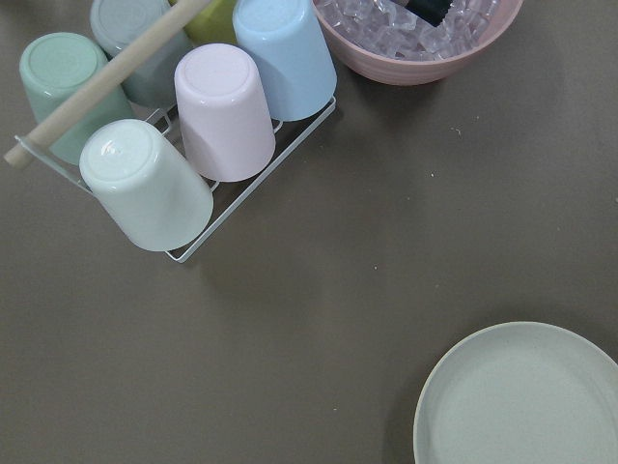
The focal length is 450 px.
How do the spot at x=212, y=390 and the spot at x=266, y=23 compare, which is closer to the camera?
spot at x=266, y=23
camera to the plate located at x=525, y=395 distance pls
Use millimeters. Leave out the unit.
402
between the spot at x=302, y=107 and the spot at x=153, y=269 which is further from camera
spot at x=153, y=269
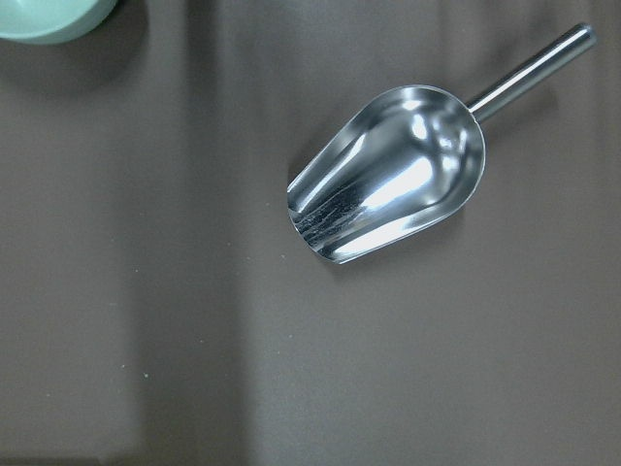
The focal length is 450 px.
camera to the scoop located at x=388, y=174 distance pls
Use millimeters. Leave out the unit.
323
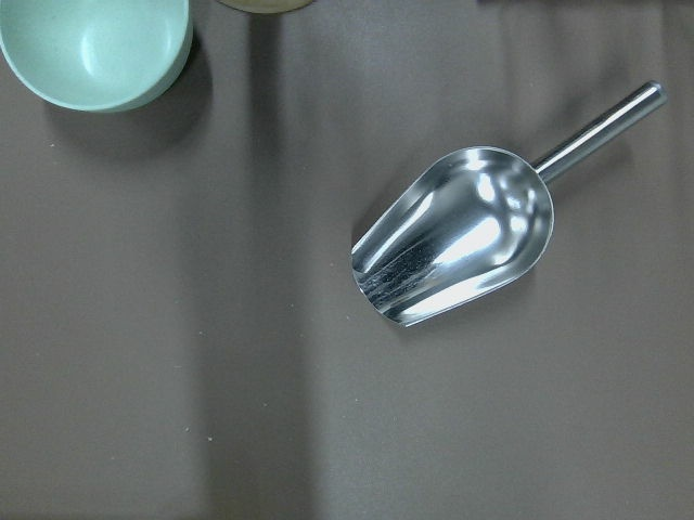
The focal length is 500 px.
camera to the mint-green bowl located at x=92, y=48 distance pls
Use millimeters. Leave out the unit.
382
